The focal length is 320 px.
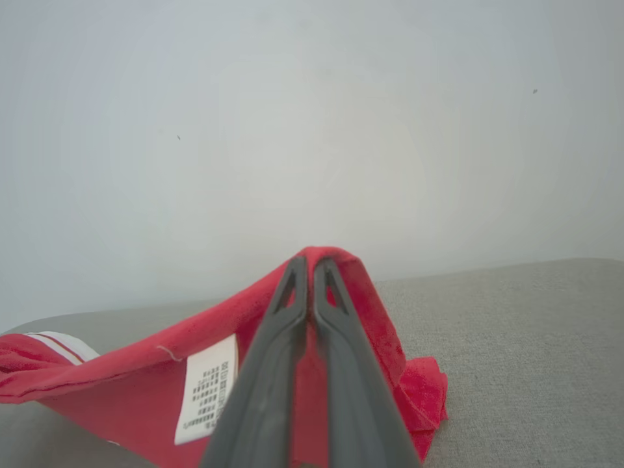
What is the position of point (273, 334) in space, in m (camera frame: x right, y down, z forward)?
(-0.008, 0.023, 0.072)

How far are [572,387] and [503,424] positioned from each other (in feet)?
0.218

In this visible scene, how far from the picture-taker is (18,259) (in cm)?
73.8

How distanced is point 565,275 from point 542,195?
169 millimetres

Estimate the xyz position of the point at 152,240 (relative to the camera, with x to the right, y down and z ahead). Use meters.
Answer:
(-0.319, 0.015, 0.646)

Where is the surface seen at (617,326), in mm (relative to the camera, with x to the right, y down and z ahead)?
(278, 84, 272)

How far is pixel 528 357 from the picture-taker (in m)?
0.262

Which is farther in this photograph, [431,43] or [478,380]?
[431,43]

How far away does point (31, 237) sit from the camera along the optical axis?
703 mm

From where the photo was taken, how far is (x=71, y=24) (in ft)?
1.648

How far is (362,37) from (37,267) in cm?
84.1

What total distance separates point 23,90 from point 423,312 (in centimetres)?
76.1

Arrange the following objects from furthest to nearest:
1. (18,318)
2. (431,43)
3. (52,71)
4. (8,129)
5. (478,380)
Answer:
(18,318) > (8,129) > (52,71) > (431,43) > (478,380)

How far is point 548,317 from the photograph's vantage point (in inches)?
11.79

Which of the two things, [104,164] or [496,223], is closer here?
[496,223]

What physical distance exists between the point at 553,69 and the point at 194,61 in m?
0.515

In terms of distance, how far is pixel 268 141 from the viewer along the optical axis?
52.3 centimetres

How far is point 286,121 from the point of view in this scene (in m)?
0.504

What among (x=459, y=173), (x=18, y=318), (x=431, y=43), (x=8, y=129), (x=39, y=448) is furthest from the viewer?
(x=18, y=318)

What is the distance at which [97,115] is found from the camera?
56.0 centimetres

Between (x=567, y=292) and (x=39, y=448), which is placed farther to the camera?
(x=567, y=292)

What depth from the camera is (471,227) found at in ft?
1.683
